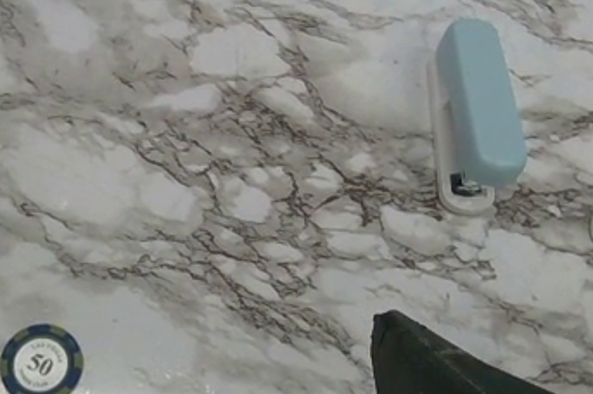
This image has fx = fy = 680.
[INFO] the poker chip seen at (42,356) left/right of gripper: left
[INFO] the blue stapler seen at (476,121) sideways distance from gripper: 14cm right
